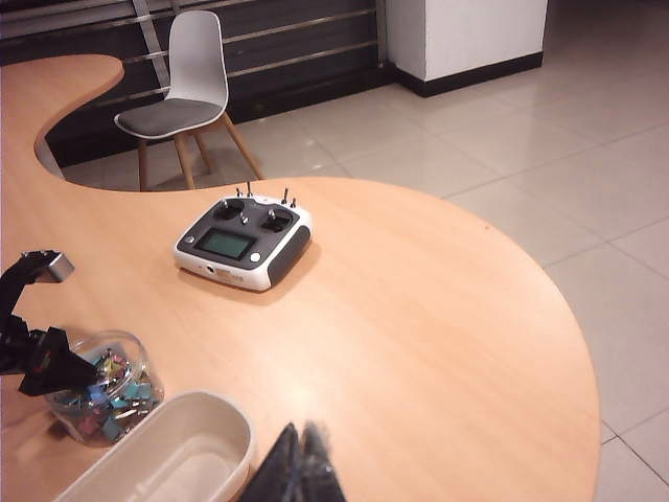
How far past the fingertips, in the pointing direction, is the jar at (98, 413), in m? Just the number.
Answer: 0.240
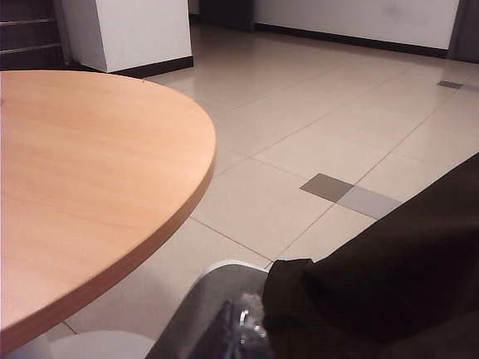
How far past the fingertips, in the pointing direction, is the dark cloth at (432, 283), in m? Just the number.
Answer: 0.220
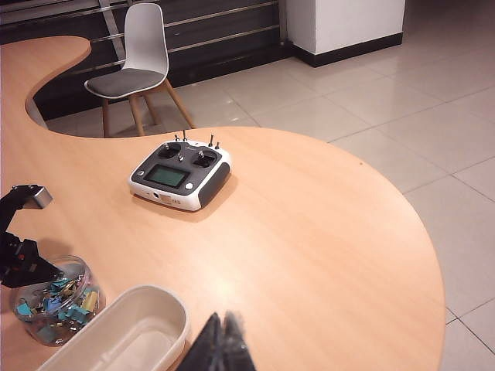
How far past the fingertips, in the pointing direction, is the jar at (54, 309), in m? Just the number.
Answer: 0.222
